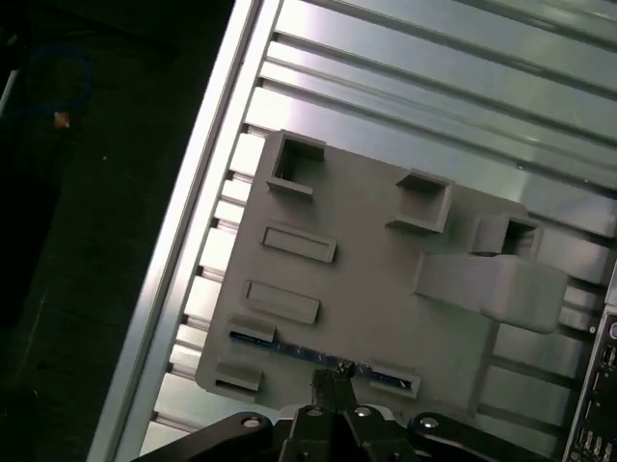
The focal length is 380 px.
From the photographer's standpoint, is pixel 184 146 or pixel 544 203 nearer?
pixel 544 203

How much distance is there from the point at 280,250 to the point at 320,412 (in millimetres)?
185

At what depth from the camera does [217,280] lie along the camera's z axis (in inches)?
12.00

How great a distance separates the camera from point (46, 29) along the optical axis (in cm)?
110.7

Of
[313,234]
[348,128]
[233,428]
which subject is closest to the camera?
[233,428]

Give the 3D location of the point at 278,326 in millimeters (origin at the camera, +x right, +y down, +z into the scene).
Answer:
(-22, 70, 294)

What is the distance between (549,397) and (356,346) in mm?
164

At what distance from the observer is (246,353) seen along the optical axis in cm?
29.3

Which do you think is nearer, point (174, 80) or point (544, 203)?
point (544, 203)

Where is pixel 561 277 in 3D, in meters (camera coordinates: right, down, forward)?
(0.107, 0.018, 0.160)

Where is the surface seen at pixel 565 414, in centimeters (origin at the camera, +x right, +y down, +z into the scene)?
(20.7, 14.3, 30.3)

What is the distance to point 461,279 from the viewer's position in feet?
0.68

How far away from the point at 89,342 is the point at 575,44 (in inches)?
48.46

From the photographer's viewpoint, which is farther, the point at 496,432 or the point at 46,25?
the point at 46,25

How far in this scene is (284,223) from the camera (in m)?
0.30

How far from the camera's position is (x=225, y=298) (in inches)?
11.56

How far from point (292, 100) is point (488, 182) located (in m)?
0.17

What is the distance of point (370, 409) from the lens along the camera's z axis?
12.0 cm

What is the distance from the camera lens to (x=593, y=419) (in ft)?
0.91

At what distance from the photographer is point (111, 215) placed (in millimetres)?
1093

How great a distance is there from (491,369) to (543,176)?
0.532 ft

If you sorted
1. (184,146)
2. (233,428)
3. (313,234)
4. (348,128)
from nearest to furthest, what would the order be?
1. (233,428)
2. (313,234)
3. (348,128)
4. (184,146)

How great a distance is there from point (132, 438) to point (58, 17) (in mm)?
1286
